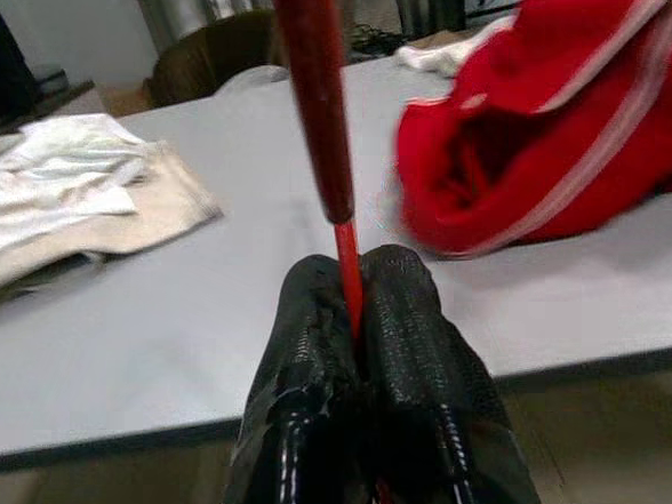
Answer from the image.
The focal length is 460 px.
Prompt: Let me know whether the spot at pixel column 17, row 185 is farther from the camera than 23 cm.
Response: Yes.

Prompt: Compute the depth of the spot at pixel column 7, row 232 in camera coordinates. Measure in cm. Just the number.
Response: 32.5

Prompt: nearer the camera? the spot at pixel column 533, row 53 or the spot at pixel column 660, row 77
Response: spot at pixel column 660, row 77

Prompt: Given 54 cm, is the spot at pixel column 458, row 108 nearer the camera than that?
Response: Yes.

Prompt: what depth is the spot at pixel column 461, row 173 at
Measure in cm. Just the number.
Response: 29.8

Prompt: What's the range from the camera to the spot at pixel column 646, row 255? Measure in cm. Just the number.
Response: 26.6

